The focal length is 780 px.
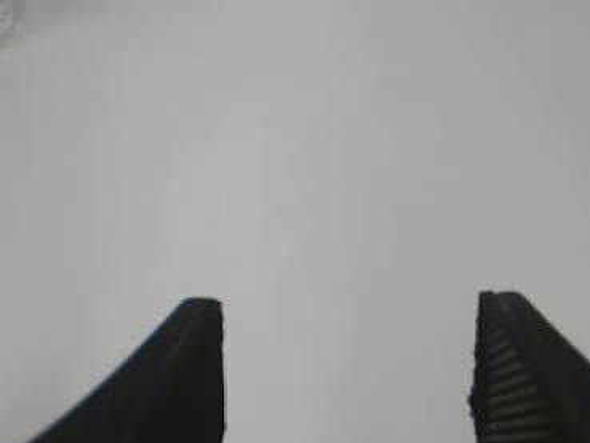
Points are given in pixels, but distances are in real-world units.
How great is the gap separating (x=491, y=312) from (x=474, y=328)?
0.974ft

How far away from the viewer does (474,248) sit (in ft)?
1.39

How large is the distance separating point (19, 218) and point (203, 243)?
97 millimetres

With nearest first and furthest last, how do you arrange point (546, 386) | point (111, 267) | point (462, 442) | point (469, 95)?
point (546, 386)
point (462, 442)
point (111, 267)
point (469, 95)

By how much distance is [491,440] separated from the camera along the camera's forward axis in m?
0.11

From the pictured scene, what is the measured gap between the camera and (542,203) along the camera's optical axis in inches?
17.35

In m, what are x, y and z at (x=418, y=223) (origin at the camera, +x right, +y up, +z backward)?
(0.068, -0.001, -0.432)

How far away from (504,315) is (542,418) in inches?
0.82

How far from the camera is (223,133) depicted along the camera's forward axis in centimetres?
46.7

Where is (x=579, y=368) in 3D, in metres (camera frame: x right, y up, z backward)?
(0.034, -0.018, -0.092)

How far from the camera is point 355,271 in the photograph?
415 mm

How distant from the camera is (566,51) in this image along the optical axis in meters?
0.51

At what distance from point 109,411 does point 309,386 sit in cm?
29.9

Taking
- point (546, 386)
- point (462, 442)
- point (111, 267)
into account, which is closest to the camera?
point (546, 386)

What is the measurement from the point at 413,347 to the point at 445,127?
0.490 ft

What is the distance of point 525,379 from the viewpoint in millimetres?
92

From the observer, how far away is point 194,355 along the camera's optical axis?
10.0 centimetres

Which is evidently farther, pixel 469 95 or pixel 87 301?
pixel 469 95

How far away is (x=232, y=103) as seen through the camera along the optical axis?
1.574 feet

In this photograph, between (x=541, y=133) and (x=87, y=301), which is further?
(x=541, y=133)

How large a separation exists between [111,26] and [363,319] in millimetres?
258

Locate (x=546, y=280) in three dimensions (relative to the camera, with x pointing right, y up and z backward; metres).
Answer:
(0.134, -0.032, -0.412)

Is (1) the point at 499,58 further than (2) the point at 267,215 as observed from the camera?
Yes
